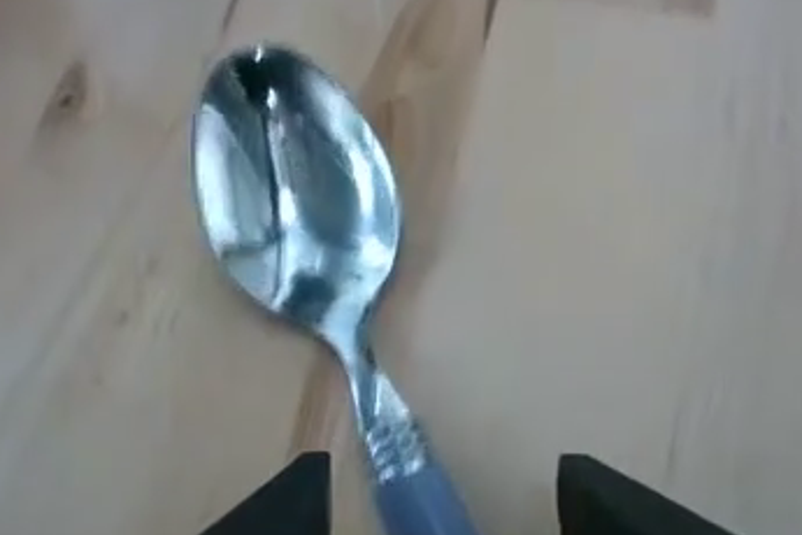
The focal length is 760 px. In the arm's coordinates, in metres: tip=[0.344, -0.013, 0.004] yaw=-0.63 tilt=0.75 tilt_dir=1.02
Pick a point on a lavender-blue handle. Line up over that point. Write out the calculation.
Lavender-blue handle: pixel (419, 512)
Going straight down, the gripper lands at: (448, 496)
Gap right in the picture ≈ -0.005 m
Gap up in the picture ≈ -0.002 m
Picture right, in the arm's axes = (cos(yaw), sin(yaw)) = (cos(-0.63), sin(-0.63)) = (0.808, -0.589)
Picture up, in the arm's axes = (-sin(yaw), cos(yaw)) = (0.589, 0.808)
Move = gap right × picture right + gap up × picture up = -0.005 × (0.808, -0.589) + (-0.002) × (0.589, 0.808) = (-0.005, 0.001) m
New position = tip + move = (0.344, -0.013) + (-0.005, 0.001) = (0.339, -0.012) m
Length of the move = √((-0.005)² + 0.001²) = 0.005 m
Lined up already (within 0.02 m)? 0.005 < 0.02, so yes
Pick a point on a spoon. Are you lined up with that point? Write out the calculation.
Spoon: pixel (296, 187)
Going straight down, the gripper lands at: (448, 496)
Gap right in the picture ≈ -0.024 m
Gap up in the picture ≈ 0.054 m
Picture right, in the arm's axes = (cos(yaw), sin(yaw)) = (cos(-0.63), sin(-0.63)) = (0.808, -0.589)
Picture up, in the arm's axes = (-sin(yaw), cos(yaw)) = (0.589, 0.808)
Move = gap right × picture right + gap up × picture up = -0.024 × (0.808, -0.589) + 0.054 × (0.589, 0.808) = (0.012, 0.058) m
New position = tip + move = (0.344, -0.013) + (0.012, 0.058) = (0.356, 0.045) m
Length of the move = √(0.012² + 0.058²) = 0.059 m
Lined up (within 0.02 m)? 0.059 ≥ 0.02, so no
